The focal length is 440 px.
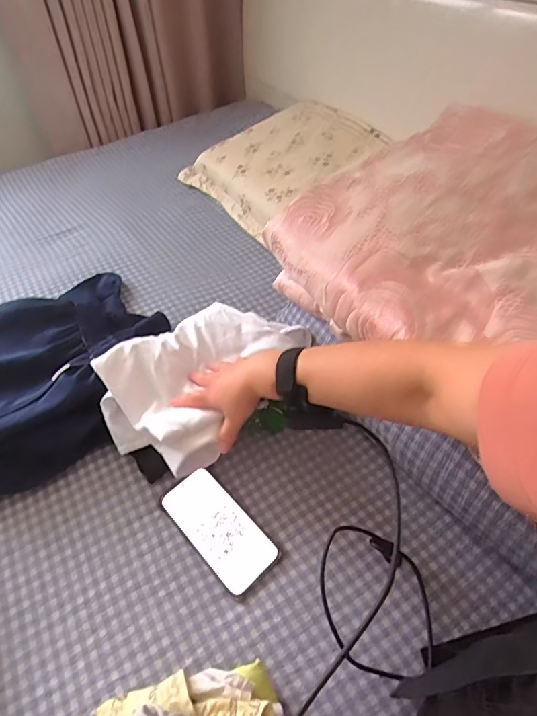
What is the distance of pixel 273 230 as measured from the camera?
665 mm

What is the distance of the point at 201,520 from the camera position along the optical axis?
57.2 cm

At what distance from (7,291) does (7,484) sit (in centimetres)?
46.2

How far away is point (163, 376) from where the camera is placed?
2.005 feet

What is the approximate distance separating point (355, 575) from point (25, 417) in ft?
1.553

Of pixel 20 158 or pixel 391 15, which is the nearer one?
pixel 391 15

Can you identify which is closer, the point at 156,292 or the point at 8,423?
the point at 8,423

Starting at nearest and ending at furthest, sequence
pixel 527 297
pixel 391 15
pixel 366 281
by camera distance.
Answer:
pixel 527 297 → pixel 366 281 → pixel 391 15

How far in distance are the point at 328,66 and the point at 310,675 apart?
4.092ft

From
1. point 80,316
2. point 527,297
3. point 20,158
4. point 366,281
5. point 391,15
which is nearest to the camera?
point 527,297

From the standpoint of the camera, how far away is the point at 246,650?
48.0cm

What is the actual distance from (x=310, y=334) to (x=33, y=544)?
459mm

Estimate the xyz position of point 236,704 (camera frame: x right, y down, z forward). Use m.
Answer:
(-0.029, 0.316, 0.408)

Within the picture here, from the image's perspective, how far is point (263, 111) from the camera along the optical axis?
1.312m

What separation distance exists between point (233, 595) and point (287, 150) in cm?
92.4

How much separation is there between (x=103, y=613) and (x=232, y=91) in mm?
1616

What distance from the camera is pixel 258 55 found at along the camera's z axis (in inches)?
51.64

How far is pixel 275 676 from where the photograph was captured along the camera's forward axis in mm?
465

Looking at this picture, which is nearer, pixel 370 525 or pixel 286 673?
pixel 286 673

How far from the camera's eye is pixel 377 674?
0.462 metres

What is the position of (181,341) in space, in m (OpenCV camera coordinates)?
(-0.130, -0.024, 0.650)

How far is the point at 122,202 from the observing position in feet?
3.740

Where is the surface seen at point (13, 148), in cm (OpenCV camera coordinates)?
(-82.7, -68.0, 139.7)
